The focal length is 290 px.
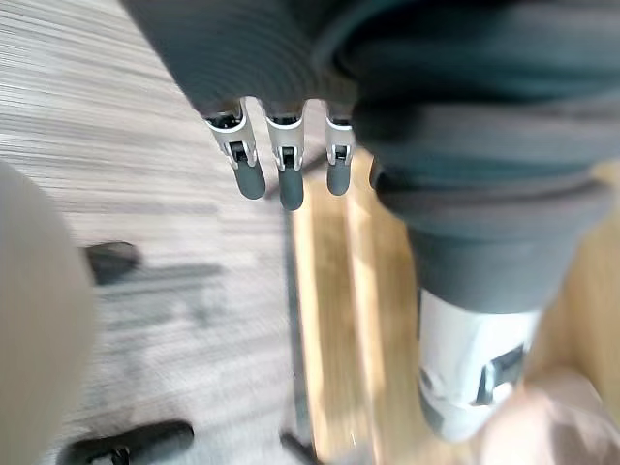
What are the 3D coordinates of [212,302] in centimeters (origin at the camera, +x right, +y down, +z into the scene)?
(-20.4, 11.9, 56.4)

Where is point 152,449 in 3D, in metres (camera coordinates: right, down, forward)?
(-0.262, 0.329, 0.462)

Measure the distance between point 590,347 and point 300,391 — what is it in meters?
0.509

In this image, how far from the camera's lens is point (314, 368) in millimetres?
559

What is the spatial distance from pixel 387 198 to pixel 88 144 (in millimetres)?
604

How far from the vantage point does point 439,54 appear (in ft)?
0.120

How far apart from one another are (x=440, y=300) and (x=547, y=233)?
0.081 feet

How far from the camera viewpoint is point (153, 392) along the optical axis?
19.60 inches

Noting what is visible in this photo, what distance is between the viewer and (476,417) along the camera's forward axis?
116 mm

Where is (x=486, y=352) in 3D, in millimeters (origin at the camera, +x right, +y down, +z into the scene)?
(48, 31, 83)

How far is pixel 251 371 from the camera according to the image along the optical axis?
58.9 cm

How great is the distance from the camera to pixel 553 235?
51 millimetres

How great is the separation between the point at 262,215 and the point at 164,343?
1.000ft

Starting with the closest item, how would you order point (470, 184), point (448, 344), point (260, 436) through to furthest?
point (470, 184)
point (448, 344)
point (260, 436)

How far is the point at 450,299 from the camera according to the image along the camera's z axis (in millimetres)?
63

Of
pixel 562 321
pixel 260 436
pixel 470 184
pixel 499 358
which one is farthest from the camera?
pixel 260 436

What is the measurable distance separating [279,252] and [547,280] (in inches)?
24.12

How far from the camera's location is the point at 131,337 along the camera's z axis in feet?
1.605

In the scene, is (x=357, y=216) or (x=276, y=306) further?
(x=276, y=306)

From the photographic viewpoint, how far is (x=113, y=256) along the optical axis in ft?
1.513

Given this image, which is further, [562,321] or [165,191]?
[165,191]

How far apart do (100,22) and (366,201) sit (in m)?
0.573

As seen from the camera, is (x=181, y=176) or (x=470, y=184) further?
(x=181, y=176)
